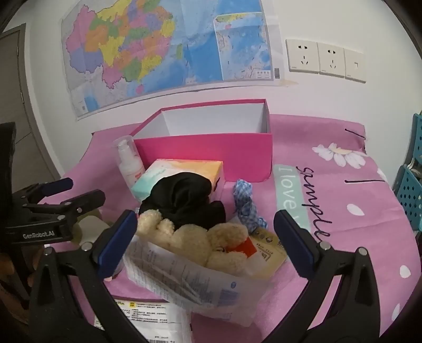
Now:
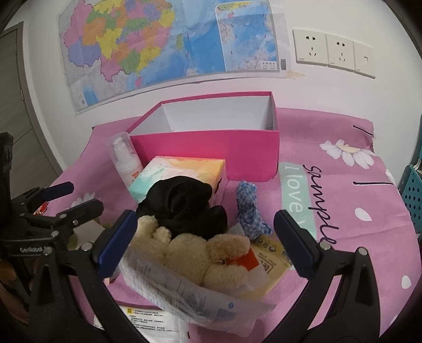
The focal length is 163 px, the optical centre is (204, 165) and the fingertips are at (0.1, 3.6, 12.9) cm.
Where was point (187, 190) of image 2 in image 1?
[190, 185]
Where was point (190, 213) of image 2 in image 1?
[192, 207]
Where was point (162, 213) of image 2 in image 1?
[165, 208]
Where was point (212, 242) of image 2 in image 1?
[213, 231]
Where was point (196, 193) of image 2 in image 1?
[198, 188]
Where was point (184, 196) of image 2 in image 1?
[187, 190]
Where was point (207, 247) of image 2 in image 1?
[208, 235]
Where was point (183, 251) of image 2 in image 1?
[186, 239]
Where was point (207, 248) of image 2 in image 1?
[208, 237]
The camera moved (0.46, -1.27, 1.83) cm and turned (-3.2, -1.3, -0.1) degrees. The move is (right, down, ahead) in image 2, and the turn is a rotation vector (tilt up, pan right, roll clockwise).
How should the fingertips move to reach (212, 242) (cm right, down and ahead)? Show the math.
Same point in image 1: (213, 231)
Lens distortion: too large to triangulate
Depth by eye ≈ 12.9 cm
Right of the camera ≈ 0.7 cm
Down from the camera ≈ 6.6 cm
From the fingertips = (right, down, depth) - fingertips = (0.7, 6.6, 12.9) - (0.1, 3.6, 12.9) = (0.6, 3.0, 0.0) cm
Between the fingers? no
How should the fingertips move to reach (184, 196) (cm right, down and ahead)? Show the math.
Same point in image 1: (187, 190)
Lens distortion: small
Without the rotation = (187, 190) rotated by (3.2, 1.3, 0.1) degrees = (191, 181)
Disparity in y = 181 - 196 = -15 px
Pixels from centre = 181 - 165 = 16 px
Depth = (focal length * move down - pixels from centre * move ahead) / disparity = (163 * (-1.27) - 16 * 1.83) / (-15) = (-207.01 - 29.28) / (-15) = -236.29 / (-15) = 15.8 cm
Right of the camera = (x - centre x) * depth / focal length = (184 - 204) * 15.8 / 163 = -1.9 cm
Down from the camera = (y - centre y) * depth / focal length = (196 - 165) * 15.8 / 163 = 3.0 cm
From the fingertips = (right, down, depth) - fingertips = (-1.9, 3.0, 15.8) - (0.1, 3.6, 12.9) = (-2.0, -0.6, 2.9) cm
Between the fingers? no
